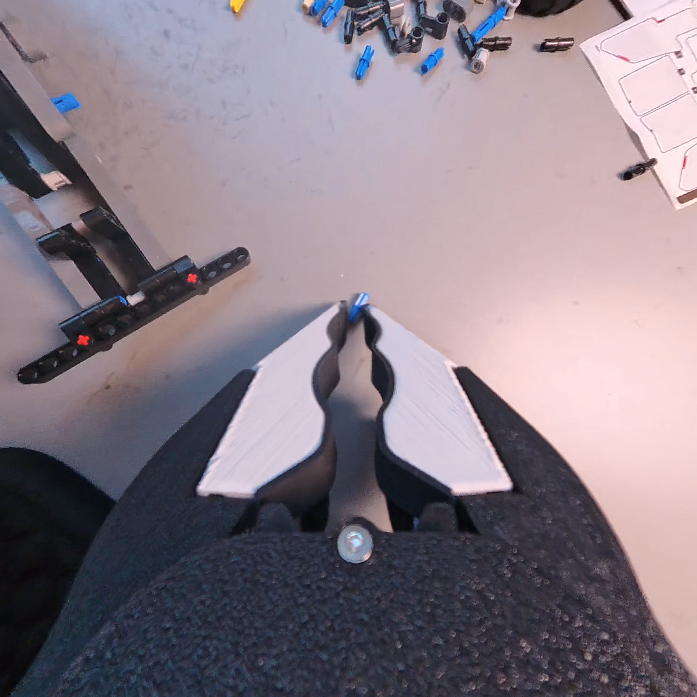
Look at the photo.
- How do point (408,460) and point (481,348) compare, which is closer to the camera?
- point (408,460)
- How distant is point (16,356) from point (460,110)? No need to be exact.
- 0.25 m
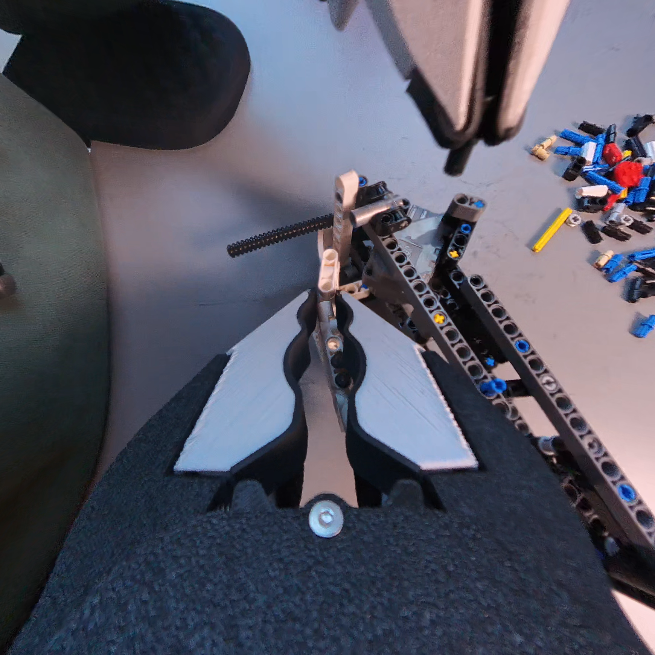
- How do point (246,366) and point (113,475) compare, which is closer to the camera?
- point (113,475)
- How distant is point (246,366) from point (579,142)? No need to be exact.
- 0.28 m
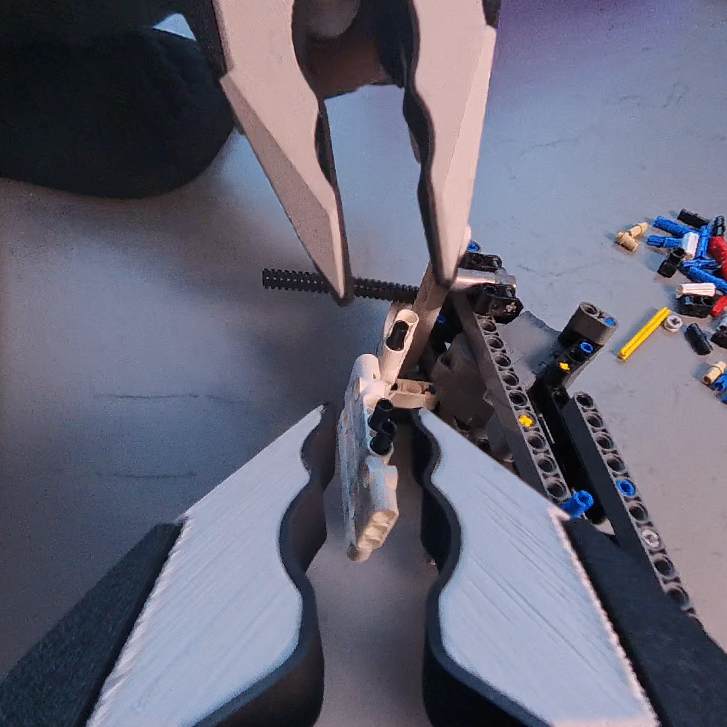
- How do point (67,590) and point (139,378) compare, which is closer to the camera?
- point (67,590)
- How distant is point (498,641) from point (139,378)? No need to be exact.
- 0.21 m
